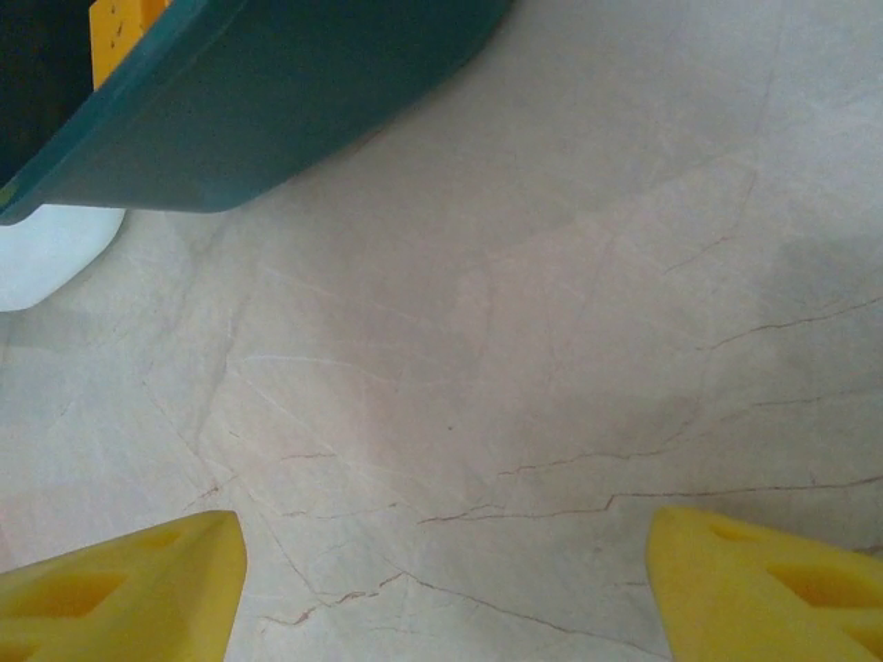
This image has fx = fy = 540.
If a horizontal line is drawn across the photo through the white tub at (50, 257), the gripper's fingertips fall below it.
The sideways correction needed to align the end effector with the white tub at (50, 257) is 14.3 centimetres to the left.
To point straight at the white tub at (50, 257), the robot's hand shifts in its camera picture up.
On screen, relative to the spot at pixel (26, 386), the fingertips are lower.
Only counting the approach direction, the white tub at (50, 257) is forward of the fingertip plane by 12.0 centimetres.
